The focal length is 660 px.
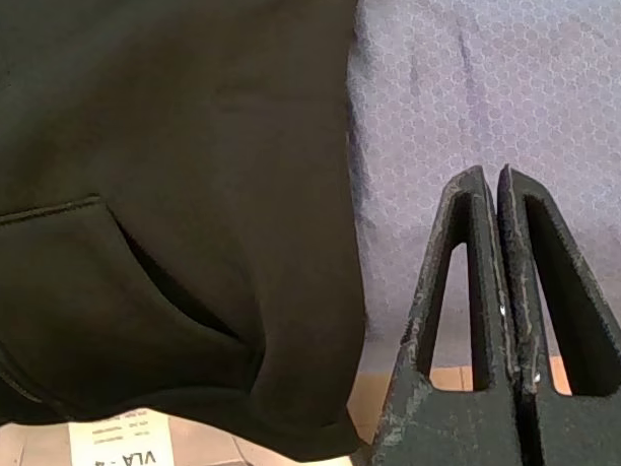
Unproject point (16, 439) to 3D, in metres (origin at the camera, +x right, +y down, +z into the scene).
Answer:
(-0.276, 0.196, 0.695)

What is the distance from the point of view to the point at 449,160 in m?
0.311

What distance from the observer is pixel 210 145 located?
329mm

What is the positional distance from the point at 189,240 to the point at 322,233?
2.73 inches

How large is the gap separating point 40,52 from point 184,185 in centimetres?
10.0

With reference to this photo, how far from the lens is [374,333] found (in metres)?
0.348

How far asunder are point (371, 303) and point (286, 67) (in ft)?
0.410

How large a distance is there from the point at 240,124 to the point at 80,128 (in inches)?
3.19

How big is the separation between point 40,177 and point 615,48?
0.295 metres

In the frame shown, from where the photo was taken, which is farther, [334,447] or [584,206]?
[334,447]

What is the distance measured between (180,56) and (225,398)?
21.2 cm

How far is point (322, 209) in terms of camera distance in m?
0.324

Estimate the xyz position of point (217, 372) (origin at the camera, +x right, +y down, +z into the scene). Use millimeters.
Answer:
(-52, 81, 402)

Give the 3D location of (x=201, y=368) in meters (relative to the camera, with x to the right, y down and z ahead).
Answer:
(-0.061, 0.078, 0.402)

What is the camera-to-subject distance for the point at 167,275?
0.363 metres

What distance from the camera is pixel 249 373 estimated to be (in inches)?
15.75

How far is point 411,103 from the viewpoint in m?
0.316

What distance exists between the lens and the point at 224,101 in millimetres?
324

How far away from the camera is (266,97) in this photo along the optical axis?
0.320m
